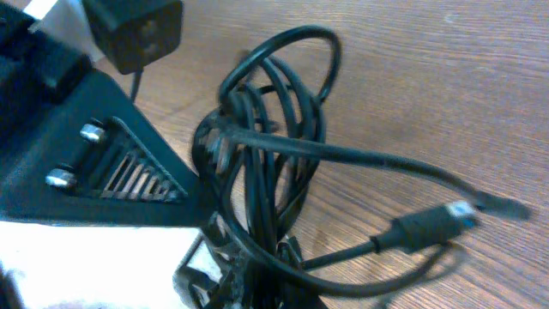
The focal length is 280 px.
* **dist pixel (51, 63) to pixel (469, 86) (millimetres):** 282
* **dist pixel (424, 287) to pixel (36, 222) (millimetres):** 224
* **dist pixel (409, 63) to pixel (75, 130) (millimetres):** 275
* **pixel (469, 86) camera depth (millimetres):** 234
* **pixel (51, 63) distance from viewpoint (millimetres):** 99
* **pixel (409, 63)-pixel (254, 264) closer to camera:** pixel (254, 264)
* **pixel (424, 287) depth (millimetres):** 194
